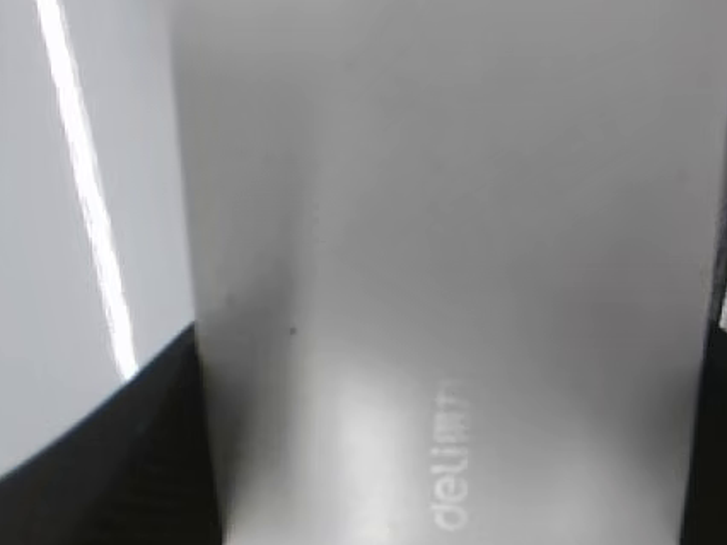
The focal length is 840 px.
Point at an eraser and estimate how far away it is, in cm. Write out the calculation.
Position in the image: (454, 156)
Edges: (193, 257), (714, 257)
Size in the image = 714 − 193 = 521 px
Actual size ≈ 6.1 cm
Depth = focal length × actual size ÷ size in the image = 840 × 6.1 ÷ 521 = 9.8 cm
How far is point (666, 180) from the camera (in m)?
0.10
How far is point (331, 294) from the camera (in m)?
0.10
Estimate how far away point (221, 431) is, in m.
0.10
